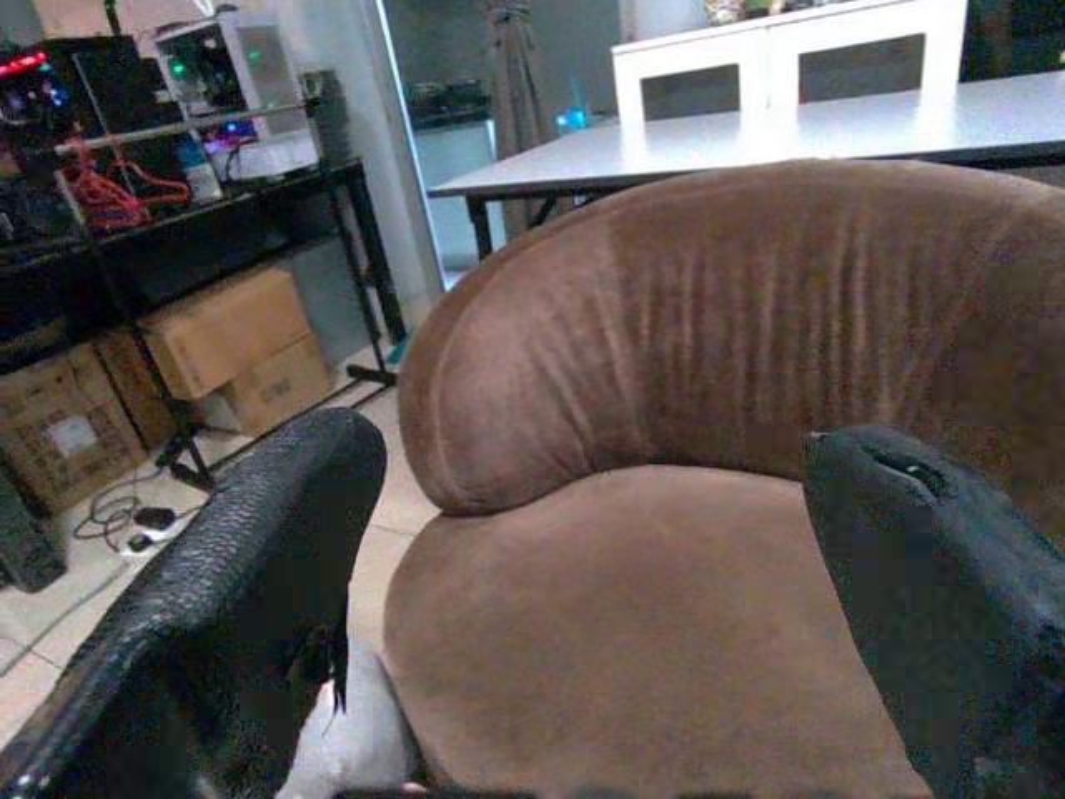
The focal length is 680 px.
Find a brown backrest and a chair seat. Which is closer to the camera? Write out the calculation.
Brown backrest: at (711, 317), depth ~ 84.7 cm
Chair seat: at (634, 631), depth ~ 64.4 cm
Depths: 64.4 < 84.7
Closer to the camera: chair seat
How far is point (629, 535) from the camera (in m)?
0.777
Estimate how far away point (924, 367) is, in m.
0.706
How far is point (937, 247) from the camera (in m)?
0.706
